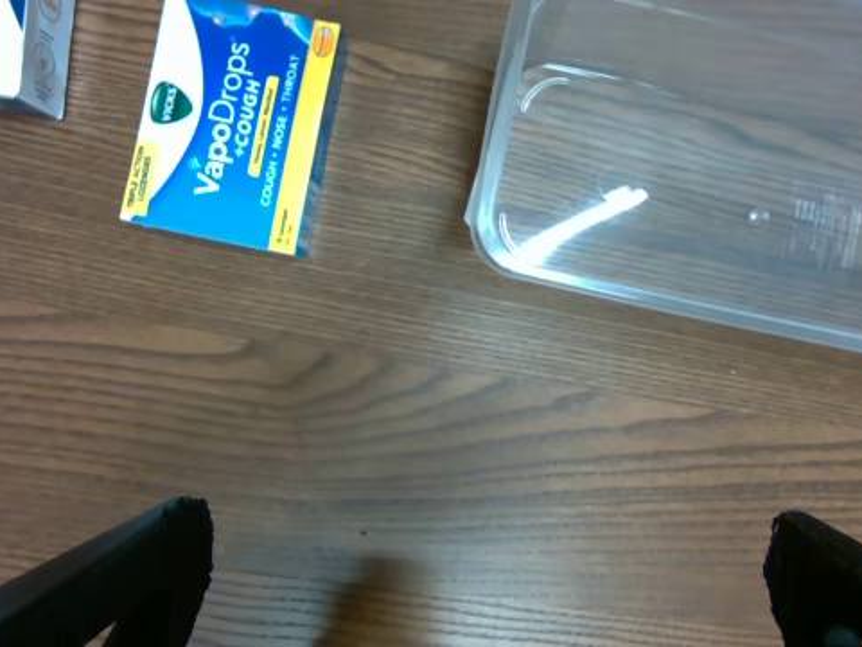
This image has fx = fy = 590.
how much to move the arm left or right and up or down so it lines up with the container seen at 769,164
Report lengths in inches. A rough figure will do. Use signs: + is left and down.
[-6, +0]
Approach-axis distance from fingertips to the container seen at 769,164, please. Report lengths in inches. A rough figure will do.
10
